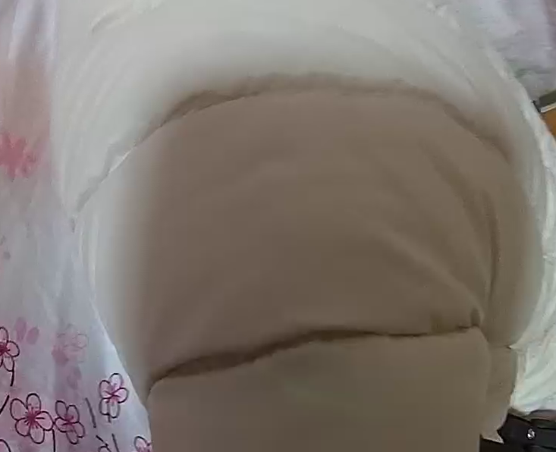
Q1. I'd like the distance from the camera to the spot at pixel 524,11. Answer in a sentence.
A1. I'd estimate 32.6 centimeters.

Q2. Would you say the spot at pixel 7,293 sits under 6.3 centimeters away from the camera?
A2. No.

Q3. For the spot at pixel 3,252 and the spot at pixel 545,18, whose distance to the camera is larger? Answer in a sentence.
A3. The spot at pixel 545,18 is deeper.

